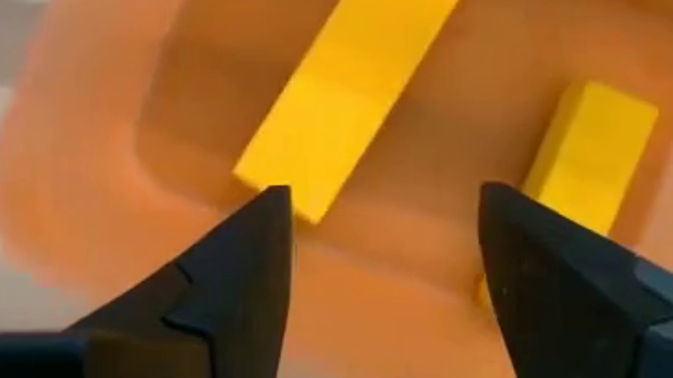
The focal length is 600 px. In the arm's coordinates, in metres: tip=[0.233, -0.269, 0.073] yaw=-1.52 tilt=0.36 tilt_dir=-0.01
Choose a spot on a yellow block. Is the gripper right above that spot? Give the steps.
Yellow block: pixel (330, 111)
Going straight down, the gripper lands at: (362, 164)
Offset right in the picture ≈ -0.010 m
Offset up in the picture ≈ 0.018 m
Picture right, in the arm's axes = (cos(yaw), sin(yaw)) = (cos(-1.52), sin(-1.52)) = (0.051, -0.999)
Picture up, in the arm's axes = (-sin(yaw), cos(yaw)) = (0.999, 0.051)
Move = offset right × picture right + offset up × picture up = -0.010 × (0.051, -0.999) + 0.018 × (0.999, 0.051) = (0.017, 0.011) m
New position = tip + move = (0.233, -0.269) + (0.017, 0.011) = (0.250, -0.258) m
Distance to move = √(0.017² + 0.011²) = 0.02025 m
Lined up (within 0.02 m)? 0.02025 ≥ 0.02, so no
